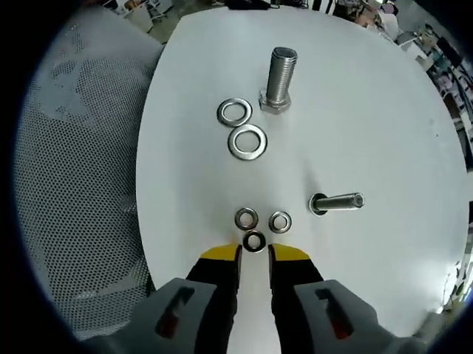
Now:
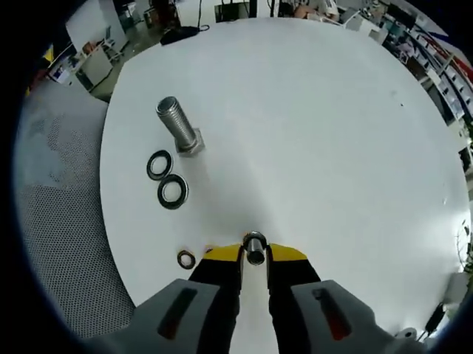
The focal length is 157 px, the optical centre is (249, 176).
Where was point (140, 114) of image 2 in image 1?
[209, 61]
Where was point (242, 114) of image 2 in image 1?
[322, 93]
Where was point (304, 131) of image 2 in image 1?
[369, 127]
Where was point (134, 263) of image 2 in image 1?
[170, 216]
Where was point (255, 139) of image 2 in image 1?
[333, 118]
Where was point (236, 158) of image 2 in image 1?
[317, 129]
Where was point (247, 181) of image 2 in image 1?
[325, 152]
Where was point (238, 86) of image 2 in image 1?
[317, 68]
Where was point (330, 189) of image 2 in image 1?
[381, 181]
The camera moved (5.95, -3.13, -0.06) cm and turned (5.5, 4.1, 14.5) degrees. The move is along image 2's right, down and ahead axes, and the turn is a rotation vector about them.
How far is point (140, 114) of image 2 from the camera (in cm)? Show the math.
In image 1: (209, 61)
Lens distortion: too large to triangulate
Depth by eye ≈ 17.8 cm
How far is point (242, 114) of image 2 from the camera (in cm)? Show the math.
In image 1: (322, 93)
Lens distortion: too large to triangulate
Depth by eye ≈ 17.2 cm
